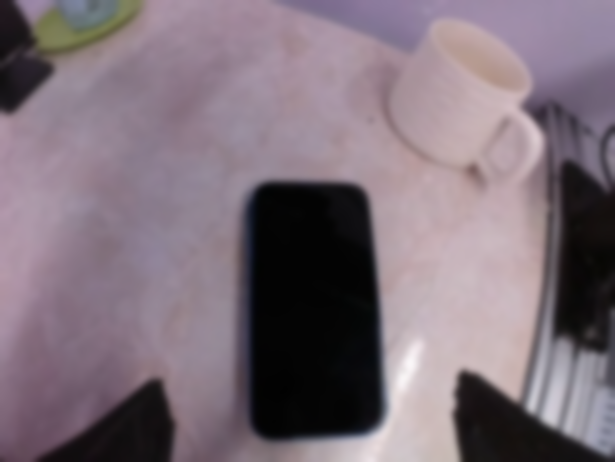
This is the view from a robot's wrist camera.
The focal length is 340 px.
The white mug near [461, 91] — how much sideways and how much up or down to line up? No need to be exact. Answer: 102 mm right, 83 mm up
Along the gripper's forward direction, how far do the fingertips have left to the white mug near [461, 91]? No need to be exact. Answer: Around 156 mm
